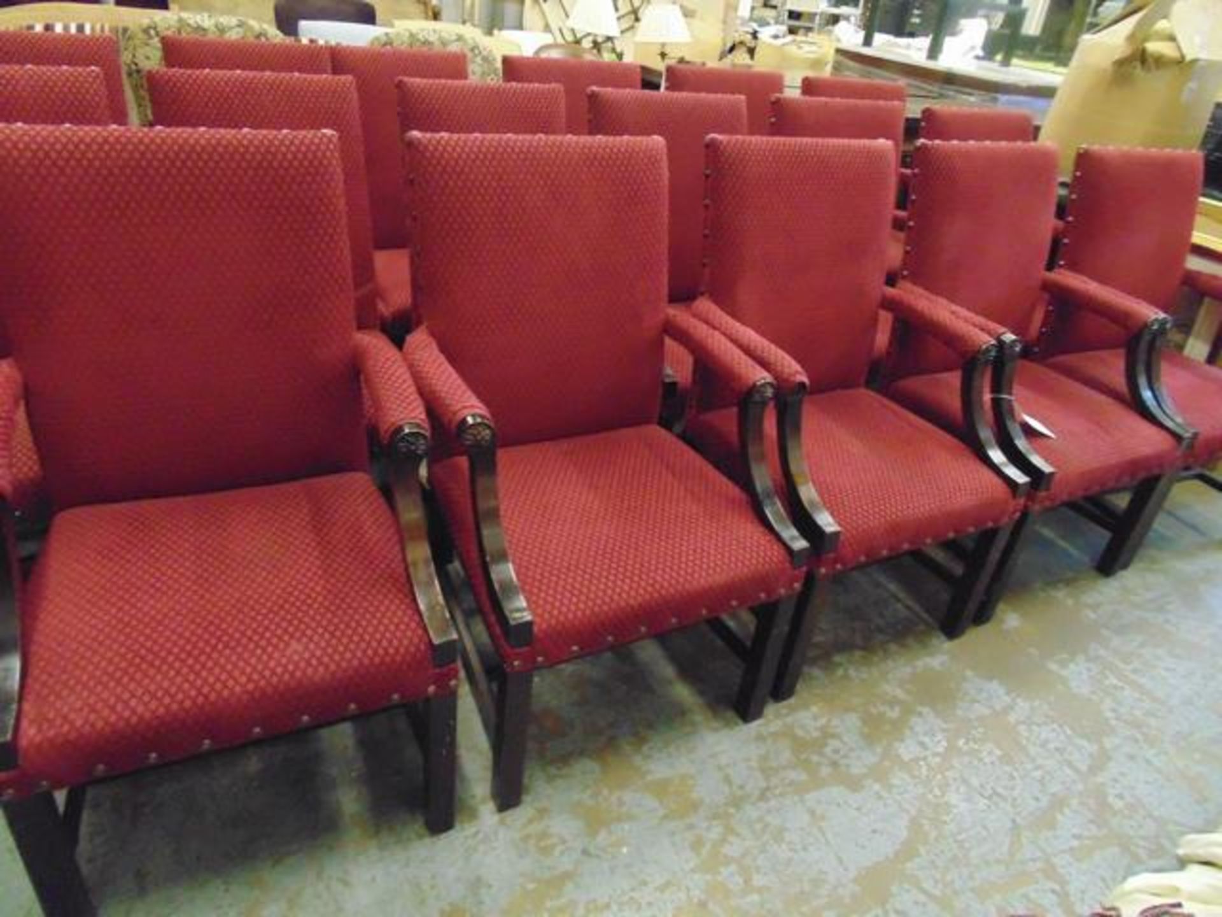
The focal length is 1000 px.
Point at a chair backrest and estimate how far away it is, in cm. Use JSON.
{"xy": [549, 277], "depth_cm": 191.6}
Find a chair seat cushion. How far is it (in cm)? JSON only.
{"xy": [617, 540], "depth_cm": 171.6}
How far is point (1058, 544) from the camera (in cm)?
280.2
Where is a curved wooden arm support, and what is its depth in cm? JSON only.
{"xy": [417, 535], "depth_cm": 157.2}
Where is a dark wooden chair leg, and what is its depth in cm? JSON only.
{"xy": [511, 739], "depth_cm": 172.1}
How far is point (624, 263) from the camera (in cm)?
198.2
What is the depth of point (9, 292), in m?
1.542
